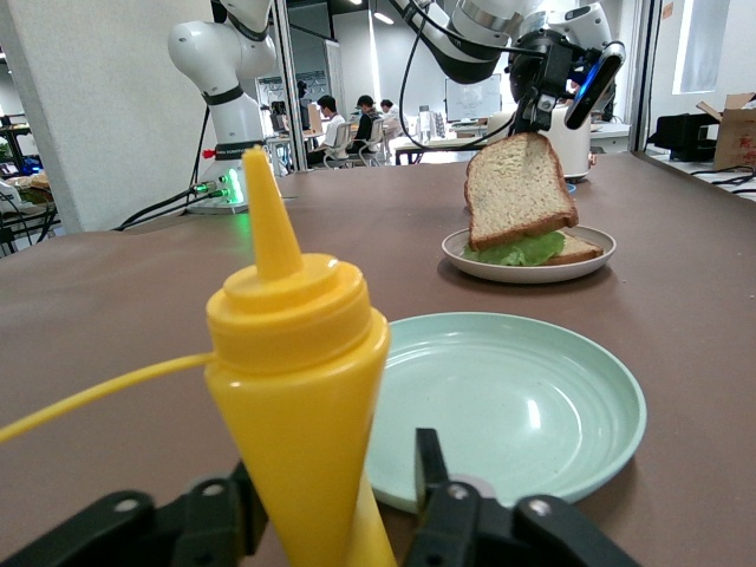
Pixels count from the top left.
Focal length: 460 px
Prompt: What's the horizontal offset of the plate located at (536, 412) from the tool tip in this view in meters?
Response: I'd say 0.105 meters to the right.

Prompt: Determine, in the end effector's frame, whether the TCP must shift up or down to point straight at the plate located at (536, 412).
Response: For pointing at the plate located at (536, 412), the required vertical shift in the gripper's frame is down.

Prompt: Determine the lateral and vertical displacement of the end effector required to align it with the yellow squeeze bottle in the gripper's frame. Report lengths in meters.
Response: Go 0.006 meters to the left and 0.058 meters up.

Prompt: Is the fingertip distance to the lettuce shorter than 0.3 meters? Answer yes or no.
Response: No

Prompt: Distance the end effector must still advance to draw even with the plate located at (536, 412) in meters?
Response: Approx. 0.106 meters.

